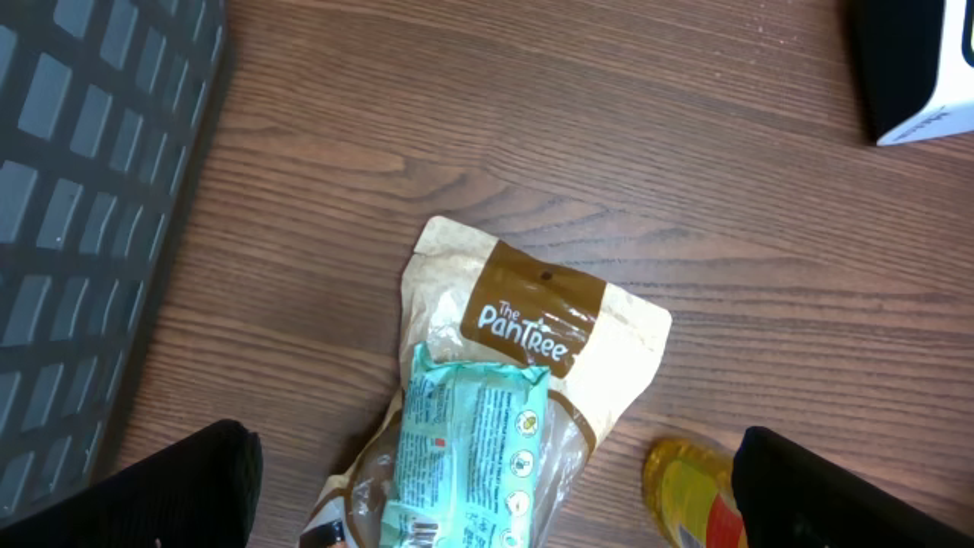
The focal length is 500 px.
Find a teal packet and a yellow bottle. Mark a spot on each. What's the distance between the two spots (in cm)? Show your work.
Teal packet: pixel (461, 497), depth ≈ 24.5 cm
Yellow bottle: pixel (688, 492), depth ≈ 25.3 cm
Offset across the image ≈ 11.6 cm
Depth offset = 25.3 - 24.5 = 0.8 cm
Distance = √(offset across the image² + depth offset²) = √(11.6² + 0.8²) = 11.6 cm
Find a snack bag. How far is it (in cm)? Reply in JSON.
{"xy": [502, 306], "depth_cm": 27.1}
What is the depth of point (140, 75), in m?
0.204
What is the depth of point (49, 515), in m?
0.060
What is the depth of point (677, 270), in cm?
31.6
